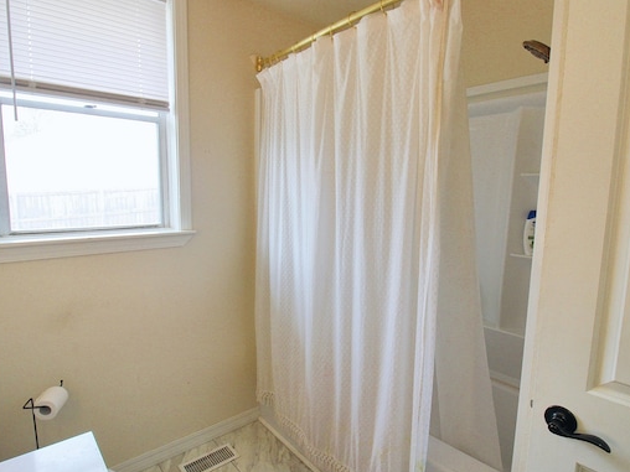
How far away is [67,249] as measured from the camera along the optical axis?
4.78 feet

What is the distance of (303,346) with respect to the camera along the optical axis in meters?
1.70

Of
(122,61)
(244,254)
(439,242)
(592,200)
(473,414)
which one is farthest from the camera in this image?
(244,254)

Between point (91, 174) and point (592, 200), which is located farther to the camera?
point (91, 174)

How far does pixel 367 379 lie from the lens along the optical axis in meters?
1.38

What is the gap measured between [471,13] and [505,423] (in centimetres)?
223

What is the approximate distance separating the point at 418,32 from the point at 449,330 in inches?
41.1

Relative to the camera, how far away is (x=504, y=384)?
1920 mm

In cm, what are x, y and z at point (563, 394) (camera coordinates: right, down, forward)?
(60, 39, 84)

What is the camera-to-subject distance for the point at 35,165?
1.43 meters

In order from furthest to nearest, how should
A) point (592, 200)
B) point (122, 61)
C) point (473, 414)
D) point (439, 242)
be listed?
point (122, 61) → point (473, 414) → point (439, 242) → point (592, 200)

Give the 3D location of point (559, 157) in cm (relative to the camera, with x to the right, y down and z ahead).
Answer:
(58, -18, 84)

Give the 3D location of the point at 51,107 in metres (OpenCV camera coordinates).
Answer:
(-1.16, -0.57, 1.46)

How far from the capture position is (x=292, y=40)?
211 cm

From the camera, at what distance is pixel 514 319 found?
2.05 metres

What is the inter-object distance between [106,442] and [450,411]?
5.37 ft

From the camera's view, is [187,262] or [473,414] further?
[187,262]

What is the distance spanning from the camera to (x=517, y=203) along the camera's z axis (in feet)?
6.42

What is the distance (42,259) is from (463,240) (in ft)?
5.61

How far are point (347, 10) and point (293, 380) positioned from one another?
2.11m

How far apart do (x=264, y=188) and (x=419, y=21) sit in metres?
1.06

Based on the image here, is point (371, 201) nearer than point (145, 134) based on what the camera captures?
Yes

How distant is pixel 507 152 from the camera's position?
1.95 meters
